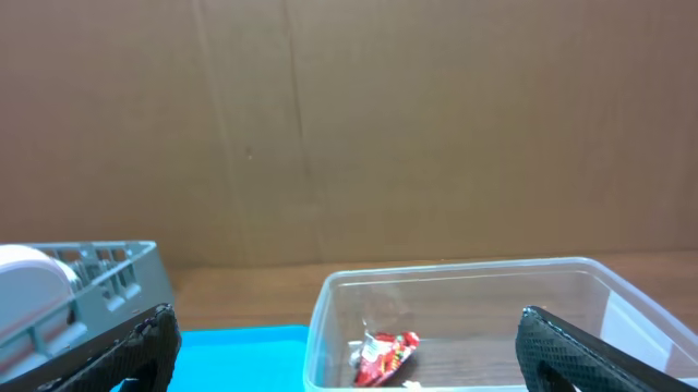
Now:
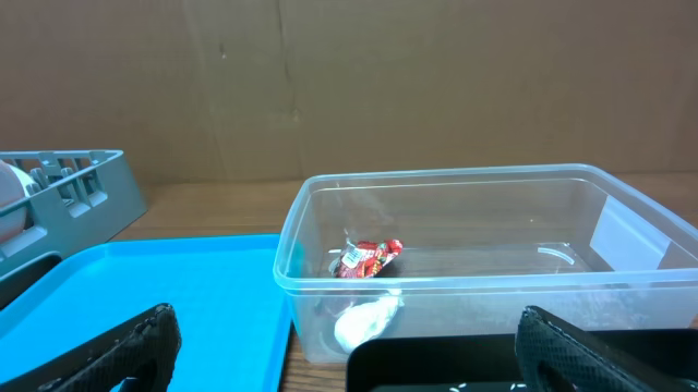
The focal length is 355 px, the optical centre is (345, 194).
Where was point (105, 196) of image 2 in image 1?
[138, 288]
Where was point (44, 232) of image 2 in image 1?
[83, 328]
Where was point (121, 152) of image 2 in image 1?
[154, 244]
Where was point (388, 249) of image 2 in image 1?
[405, 342]
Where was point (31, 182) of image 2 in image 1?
[74, 277]
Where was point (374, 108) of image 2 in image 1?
[386, 197]
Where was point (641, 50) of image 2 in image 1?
[627, 142]
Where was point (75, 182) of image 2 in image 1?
[114, 277]
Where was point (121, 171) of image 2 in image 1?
[153, 263]
